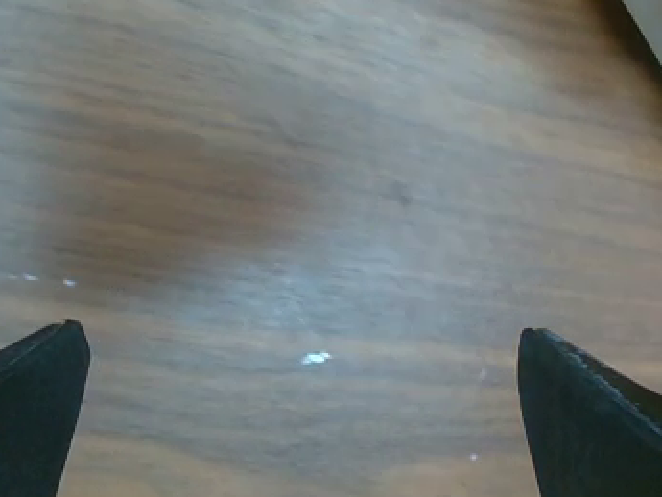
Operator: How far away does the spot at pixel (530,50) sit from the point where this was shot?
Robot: 21.3 centimeters
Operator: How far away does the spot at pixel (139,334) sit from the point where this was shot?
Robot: 20.9 centimeters
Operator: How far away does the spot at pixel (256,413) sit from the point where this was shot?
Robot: 22.4 centimeters
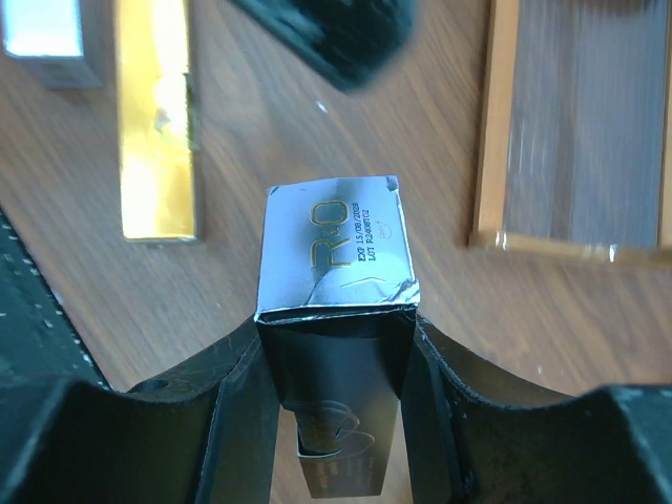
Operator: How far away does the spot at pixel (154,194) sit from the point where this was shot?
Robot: 24.4 centimeters
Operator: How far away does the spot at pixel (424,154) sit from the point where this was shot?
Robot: 32.9 centimeters
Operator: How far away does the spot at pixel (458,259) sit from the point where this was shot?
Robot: 33.1 centimeters
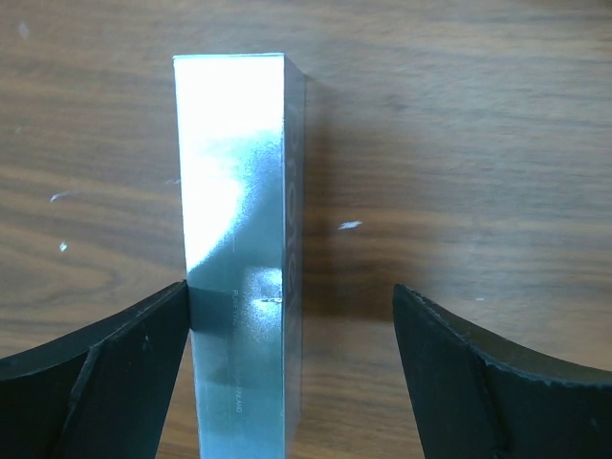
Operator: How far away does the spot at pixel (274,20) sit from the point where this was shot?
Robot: 15.2 centimeters
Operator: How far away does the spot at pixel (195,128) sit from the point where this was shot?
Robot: 12.5 centimeters
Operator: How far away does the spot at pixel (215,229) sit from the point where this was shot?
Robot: 13.2 centimeters
